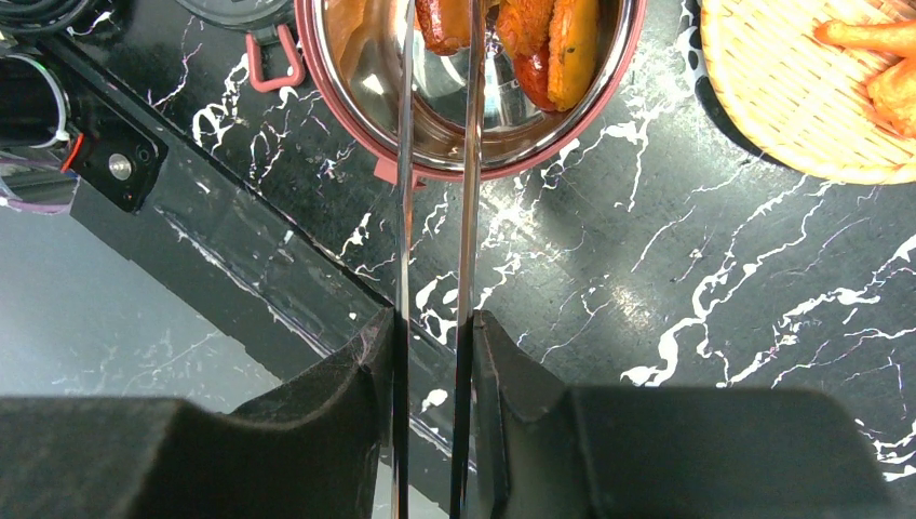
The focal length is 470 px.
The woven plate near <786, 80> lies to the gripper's right.
